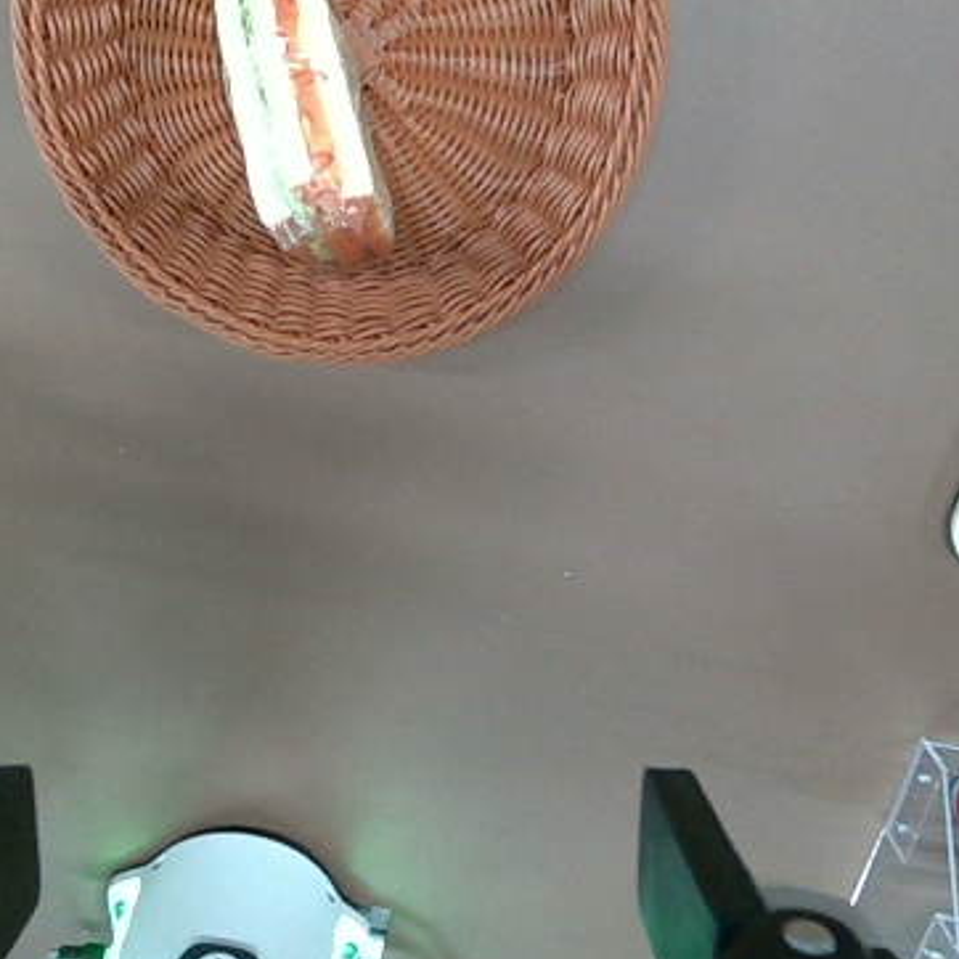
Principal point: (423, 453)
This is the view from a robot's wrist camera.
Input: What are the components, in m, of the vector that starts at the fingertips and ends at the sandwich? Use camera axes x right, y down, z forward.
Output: (-0.036, -0.199, 0.260)
